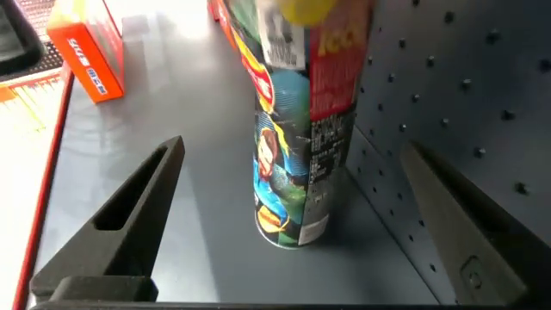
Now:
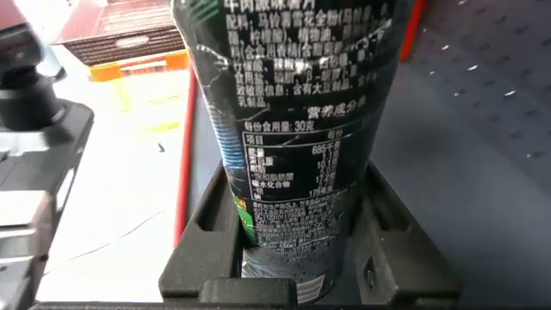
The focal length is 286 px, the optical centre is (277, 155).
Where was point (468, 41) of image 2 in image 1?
hidden
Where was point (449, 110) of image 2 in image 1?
hidden
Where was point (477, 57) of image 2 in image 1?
hidden
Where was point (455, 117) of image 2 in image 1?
hidden
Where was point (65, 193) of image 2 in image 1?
out of view
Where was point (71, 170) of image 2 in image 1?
out of view
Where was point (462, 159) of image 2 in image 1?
hidden
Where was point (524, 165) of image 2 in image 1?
hidden
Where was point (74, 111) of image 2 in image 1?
out of view
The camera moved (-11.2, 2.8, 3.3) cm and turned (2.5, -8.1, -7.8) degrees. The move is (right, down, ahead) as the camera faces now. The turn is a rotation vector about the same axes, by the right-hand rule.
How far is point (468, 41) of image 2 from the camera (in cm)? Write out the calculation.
In image 1: hidden, so can't triangulate
Depth by eye ≈ 25.5 cm
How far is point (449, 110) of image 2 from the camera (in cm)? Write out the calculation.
In image 1: hidden, so can't triangulate
Depth by eye ≈ 27.6 cm
